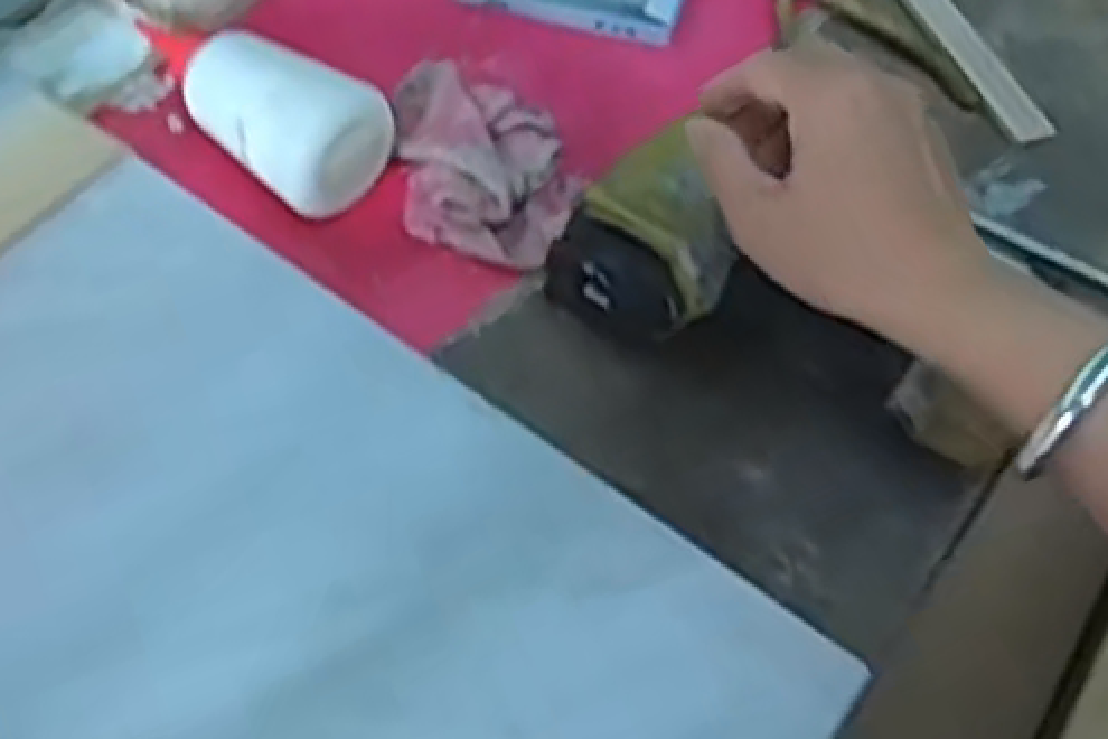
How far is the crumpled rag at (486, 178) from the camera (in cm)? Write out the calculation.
Endpoints: (460, 64), (460, 255)
Physical size ≈ 9.1 cm
Size in the image = 255 − 64 = 191 px
Focal length ≈ 1290 px
Depth = focal length × physical size ÷ size in the image = 1290 × 9.1 ÷ 191 = 61.5 cm
